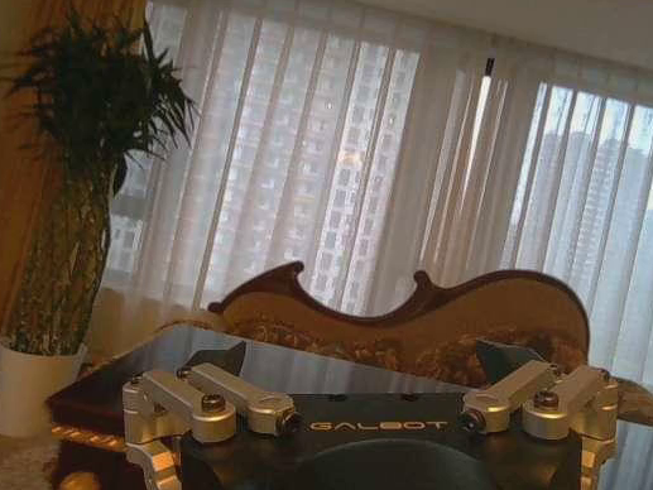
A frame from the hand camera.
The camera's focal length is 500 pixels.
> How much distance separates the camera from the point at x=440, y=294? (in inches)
I'd say 86.8 inches.
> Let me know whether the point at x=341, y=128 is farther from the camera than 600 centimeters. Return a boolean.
false
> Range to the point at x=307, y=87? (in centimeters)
278.1 centimeters or so.
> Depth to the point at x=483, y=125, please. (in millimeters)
2800 millimeters.
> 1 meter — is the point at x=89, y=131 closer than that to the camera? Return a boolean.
false
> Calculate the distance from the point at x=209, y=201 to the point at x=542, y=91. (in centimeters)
About 200.2 centimeters.
